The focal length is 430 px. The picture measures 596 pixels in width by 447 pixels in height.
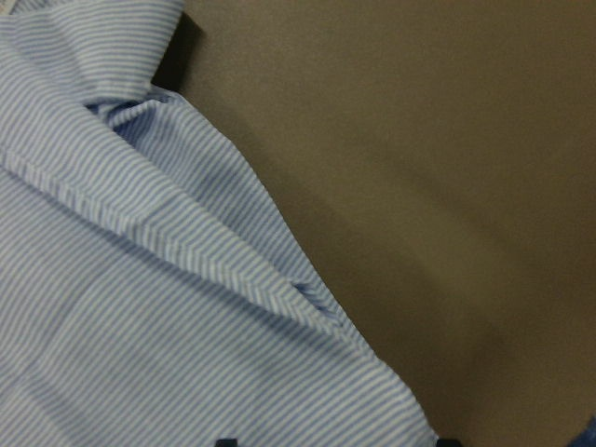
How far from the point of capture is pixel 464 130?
16.6 cm

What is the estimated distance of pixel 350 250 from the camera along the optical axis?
0.547 ft

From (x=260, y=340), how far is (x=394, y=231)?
6.5cm

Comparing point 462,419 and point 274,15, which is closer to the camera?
point 462,419

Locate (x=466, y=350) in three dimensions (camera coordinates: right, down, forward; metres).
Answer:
(0.061, 0.047, 0.158)

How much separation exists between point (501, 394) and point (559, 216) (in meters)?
0.068

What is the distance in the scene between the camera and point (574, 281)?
0.509 ft

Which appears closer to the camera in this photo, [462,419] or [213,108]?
[462,419]

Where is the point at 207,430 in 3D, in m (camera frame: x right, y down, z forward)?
(-0.032, 0.073, 0.150)

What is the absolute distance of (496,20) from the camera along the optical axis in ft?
0.554

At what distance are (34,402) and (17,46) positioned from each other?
0.482 ft

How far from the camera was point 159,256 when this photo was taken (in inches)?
5.88

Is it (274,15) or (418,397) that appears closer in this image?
(418,397)

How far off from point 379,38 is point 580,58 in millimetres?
76

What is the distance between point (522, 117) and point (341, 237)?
0.083m

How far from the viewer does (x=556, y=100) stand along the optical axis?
0.534ft

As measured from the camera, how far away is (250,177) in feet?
0.555

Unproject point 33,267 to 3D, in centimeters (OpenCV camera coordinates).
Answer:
(-9.8, 1.7, 15.8)

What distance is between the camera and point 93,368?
0.508ft

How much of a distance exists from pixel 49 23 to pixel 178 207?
10.5 centimetres

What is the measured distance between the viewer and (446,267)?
161 mm
